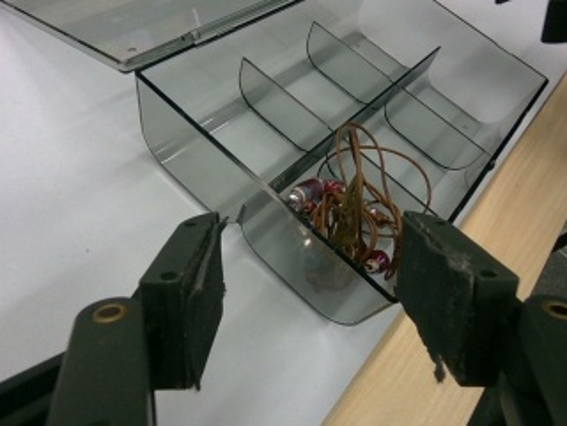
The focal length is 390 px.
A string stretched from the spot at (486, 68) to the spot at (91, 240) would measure 23.3cm.
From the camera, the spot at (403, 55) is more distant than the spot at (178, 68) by 10.2cm.
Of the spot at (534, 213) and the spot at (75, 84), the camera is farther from the spot at (534, 213).
